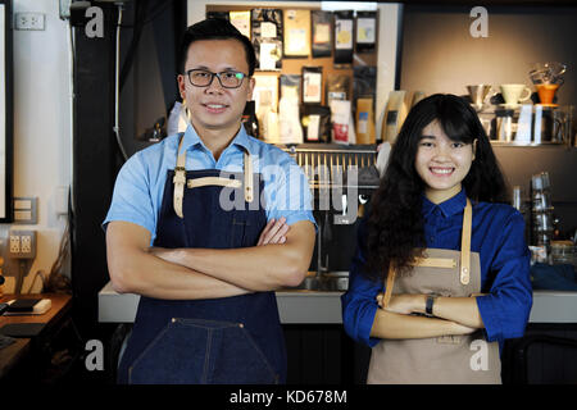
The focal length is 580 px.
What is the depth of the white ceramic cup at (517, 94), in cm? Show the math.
Edges: (500, 93), (531, 93)
Physical span ≈ 15.4 cm
Apparent span = 531 − 500 = 31 px
Depth = focal length × physical span ÷ apparent span = 580 × 15.4 ÷ 31 = 288.1 cm
